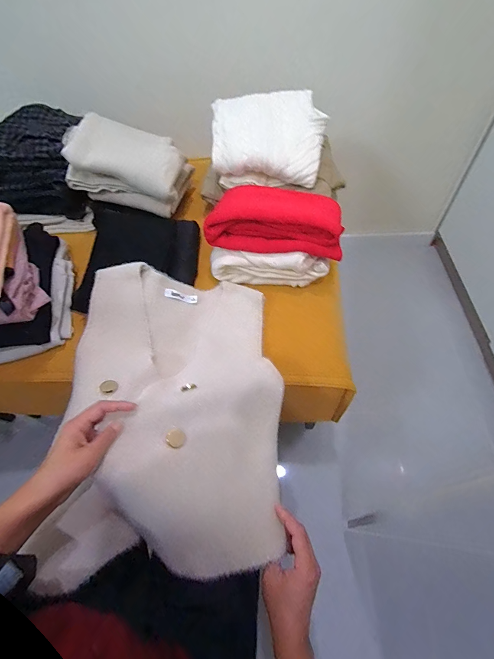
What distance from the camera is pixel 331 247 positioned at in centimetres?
55.7

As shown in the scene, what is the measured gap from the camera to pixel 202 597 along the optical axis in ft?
1.328

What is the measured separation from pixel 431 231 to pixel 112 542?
1255 millimetres

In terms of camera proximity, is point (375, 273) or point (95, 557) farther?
point (375, 273)

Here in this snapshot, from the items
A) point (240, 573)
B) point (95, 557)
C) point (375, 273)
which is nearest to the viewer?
point (240, 573)

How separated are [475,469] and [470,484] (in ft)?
0.127

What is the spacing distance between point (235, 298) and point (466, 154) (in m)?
0.882

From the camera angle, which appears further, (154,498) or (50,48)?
(50,48)

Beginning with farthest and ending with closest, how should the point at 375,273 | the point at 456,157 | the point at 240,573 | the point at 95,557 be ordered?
the point at 375,273 → the point at 456,157 → the point at 95,557 → the point at 240,573

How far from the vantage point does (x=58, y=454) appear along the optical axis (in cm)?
35.3

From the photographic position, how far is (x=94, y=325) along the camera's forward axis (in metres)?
0.556

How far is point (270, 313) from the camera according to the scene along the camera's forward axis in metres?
0.617

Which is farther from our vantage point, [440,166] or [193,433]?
[440,166]

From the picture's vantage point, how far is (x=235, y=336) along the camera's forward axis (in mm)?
567

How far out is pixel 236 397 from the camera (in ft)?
1.555

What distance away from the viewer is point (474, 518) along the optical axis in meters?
0.748

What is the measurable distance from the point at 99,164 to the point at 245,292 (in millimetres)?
391

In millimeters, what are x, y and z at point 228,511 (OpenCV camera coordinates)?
(-24, 232, 402)

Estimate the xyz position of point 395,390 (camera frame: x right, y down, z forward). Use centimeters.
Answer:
(48.3, 19.8, 102.6)

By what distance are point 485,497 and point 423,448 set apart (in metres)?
0.167

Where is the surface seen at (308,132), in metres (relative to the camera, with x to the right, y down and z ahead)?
(0.125, -0.401, 0.640)

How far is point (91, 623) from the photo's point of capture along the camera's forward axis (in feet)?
1.027

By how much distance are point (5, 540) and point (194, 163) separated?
0.971 m
